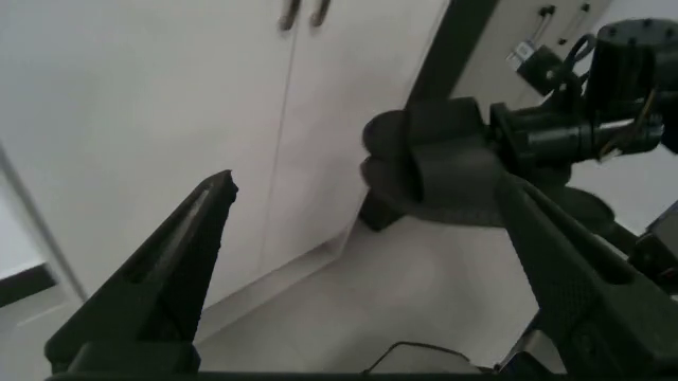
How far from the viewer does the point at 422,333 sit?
702 millimetres

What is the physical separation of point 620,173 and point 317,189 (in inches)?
43.18

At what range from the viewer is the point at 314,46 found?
0.860ft

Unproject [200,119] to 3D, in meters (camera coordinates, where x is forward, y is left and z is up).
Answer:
(0.225, 0.090, 0.050)

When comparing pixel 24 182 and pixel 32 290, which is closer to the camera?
pixel 24 182

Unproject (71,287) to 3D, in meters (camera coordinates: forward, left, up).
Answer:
(0.228, 0.178, -0.062)

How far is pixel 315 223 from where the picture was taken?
444 mm

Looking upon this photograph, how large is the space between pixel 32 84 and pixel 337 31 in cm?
19.8

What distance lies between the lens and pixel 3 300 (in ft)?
0.648

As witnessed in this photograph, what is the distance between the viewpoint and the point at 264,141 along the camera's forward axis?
283 millimetres

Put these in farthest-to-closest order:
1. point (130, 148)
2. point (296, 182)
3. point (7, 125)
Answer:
1. point (296, 182)
2. point (130, 148)
3. point (7, 125)

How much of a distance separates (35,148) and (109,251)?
0.092m

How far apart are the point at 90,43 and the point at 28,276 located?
143mm

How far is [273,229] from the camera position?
0.378 metres

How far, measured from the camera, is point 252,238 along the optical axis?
1.185 ft

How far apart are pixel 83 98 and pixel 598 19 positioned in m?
1.169

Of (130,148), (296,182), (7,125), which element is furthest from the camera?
(296,182)

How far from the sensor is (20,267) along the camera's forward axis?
19.3 centimetres

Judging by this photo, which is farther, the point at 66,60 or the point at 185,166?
the point at 185,166

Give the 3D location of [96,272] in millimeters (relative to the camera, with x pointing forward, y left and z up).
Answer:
(237, 167, -54)

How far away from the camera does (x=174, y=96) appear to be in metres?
0.202

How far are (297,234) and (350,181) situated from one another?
9.5 centimetres
